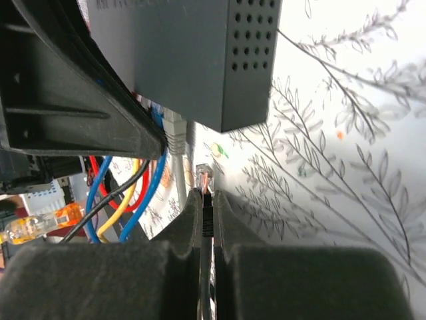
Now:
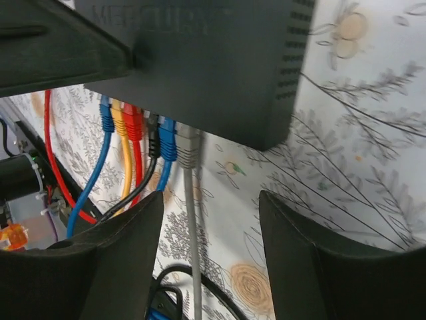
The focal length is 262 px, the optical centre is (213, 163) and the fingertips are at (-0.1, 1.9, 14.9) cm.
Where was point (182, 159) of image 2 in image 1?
[169, 145]
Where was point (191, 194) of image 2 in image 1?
[180, 177]
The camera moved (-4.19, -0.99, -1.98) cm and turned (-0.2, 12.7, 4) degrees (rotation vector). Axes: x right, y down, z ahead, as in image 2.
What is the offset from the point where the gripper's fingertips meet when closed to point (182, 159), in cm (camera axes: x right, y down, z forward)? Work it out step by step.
Match in image 1: (169, 145)
Lens distortion: small
Corrected for the turn = (169, 145) rotated by (0.2, -12.7, -4) degrees = (105, 148)
Disparity in x = 105 - 182 = -77 px
Pixels from centre = 105 - 213 = -108 px
Depth = (focal length * move right - pixels from centre * move ahead) / disparity = (262 * (-4.19) - (-108) * (-1.98)) / (-77) = (-1097.78 - 213.84) / (-77) = -1311.62 / (-77) = 17.0 cm
Right of the camera = (x - centre x) * depth / focal length = (182 - 213) * 17.0 / 262 = -2.0 cm
Down from the camera = (y - centre y) * depth / focal length = (159 - 163) * 17.0 / 262 = -0.3 cm
Offset = (right, down, depth) - fingertips = (-2.0, -0.3, 17.0) - (-0.1, 1.9, 14.9) = (-1.9, -2.2, 2.1) cm
Between the fingers? no
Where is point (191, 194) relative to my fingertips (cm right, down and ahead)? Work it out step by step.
Match in image 1: (180, 177)
Lens distortion: small
Corrected for the turn = (180, 177) rotated by (0.2, -12.7, -4) degrees = (119, 181)
Disparity in x = 119 - 191 = -72 px
Pixels from centre = 119 - 213 = -94 px
Depth = (focal length * move right - pixels from centre * move ahead) / disparity = (262 * (-4.19) - (-94) * (-1.98)) / (-72) = (-1097.78 - 186.12) / (-72) = -1283.9 / (-72) = 17.8 cm
Right of the camera = (x - centre x) * depth / focal length = (191 - 213) * 17.8 / 262 = -1.5 cm
Down from the camera = (y - centre y) * depth / focal length = (194 - 163) * 17.8 / 262 = 2.1 cm
Offset = (right, down, depth) - fingertips = (-1.5, 2.1, 17.8) - (-0.1, 1.9, 14.9) = (-1.4, 0.2, 2.9) cm
Between the fingers? no
